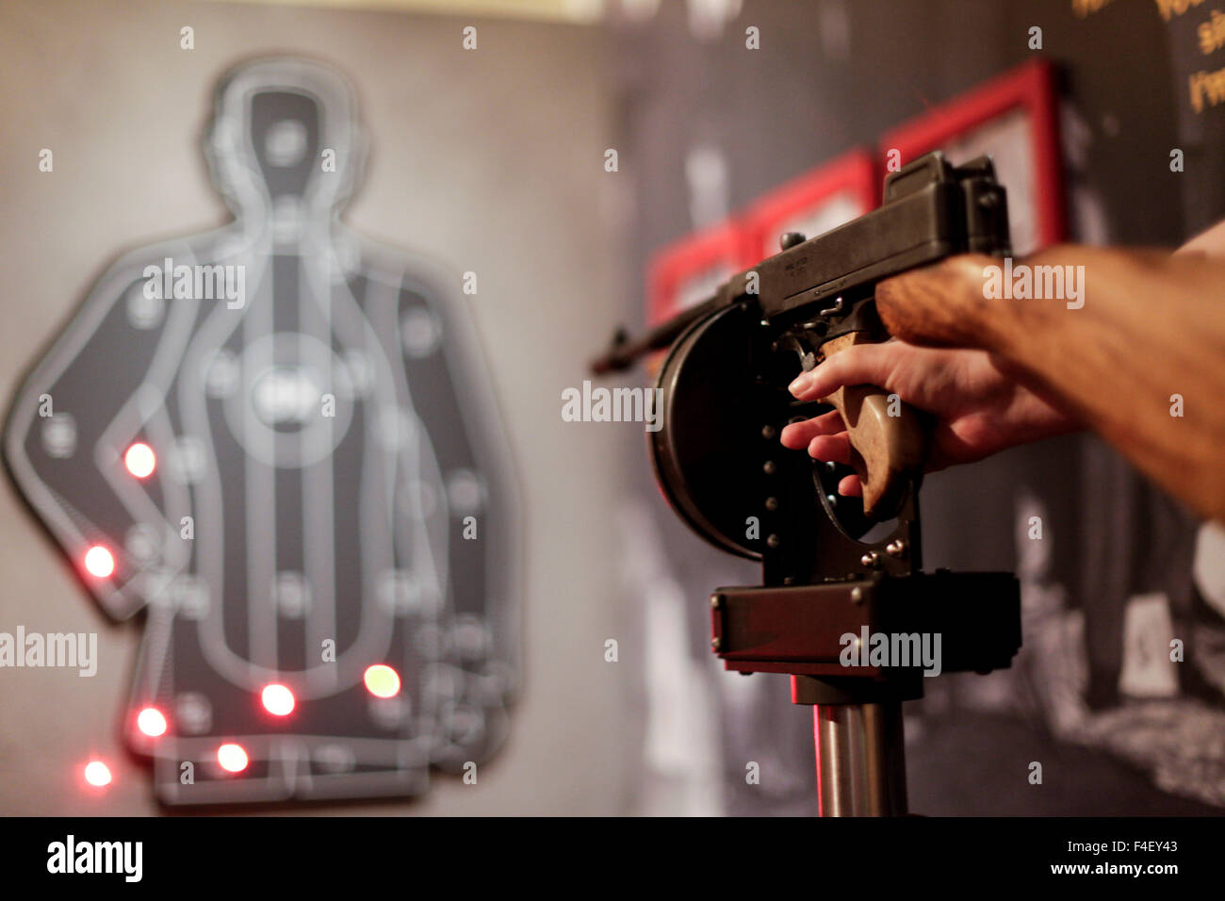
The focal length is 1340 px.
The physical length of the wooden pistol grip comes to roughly 4in.
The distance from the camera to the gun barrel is 42in.
